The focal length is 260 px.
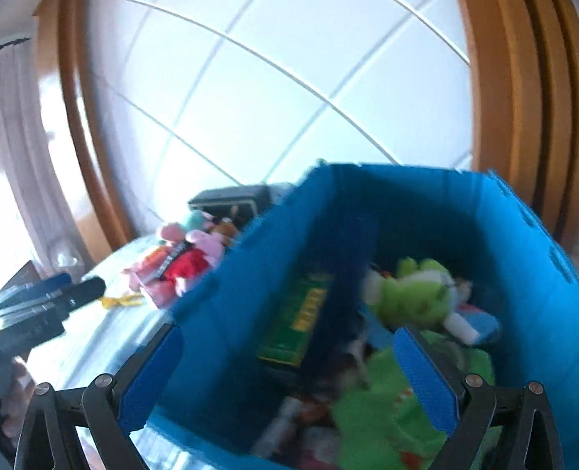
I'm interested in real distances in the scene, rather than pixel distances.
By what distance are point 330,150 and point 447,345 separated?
0.651 meters

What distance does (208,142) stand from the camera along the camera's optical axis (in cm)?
84.5

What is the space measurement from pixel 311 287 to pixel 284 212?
4.57 inches

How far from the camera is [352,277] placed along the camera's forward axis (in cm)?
35.5

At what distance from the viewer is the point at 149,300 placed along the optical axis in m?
0.641

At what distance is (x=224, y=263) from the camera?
249 millimetres

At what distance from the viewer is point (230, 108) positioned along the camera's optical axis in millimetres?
762

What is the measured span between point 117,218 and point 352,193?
1.073 m

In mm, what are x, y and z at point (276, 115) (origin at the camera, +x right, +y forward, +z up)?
(-41, 744, 375)

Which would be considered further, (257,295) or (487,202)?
(487,202)

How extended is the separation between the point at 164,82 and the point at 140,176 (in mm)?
439

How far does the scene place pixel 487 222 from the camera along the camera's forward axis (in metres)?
0.398

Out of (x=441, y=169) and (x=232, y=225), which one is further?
(x=232, y=225)

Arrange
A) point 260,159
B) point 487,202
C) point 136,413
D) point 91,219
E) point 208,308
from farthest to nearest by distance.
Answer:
point 91,219, point 260,159, point 487,202, point 208,308, point 136,413

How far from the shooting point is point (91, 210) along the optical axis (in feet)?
3.246

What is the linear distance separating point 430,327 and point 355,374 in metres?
0.117

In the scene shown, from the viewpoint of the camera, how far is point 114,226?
1060 mm

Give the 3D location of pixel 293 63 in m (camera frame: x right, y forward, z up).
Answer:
(0.011, 0.643, 0.514)

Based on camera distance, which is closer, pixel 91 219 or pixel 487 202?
pixel 487 202

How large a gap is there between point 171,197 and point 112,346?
674mm

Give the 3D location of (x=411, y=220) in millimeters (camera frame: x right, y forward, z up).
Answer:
(274, 530, 36)

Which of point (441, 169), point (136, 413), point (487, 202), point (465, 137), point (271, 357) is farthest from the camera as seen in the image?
point (465, 137)

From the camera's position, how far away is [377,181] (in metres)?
0.531
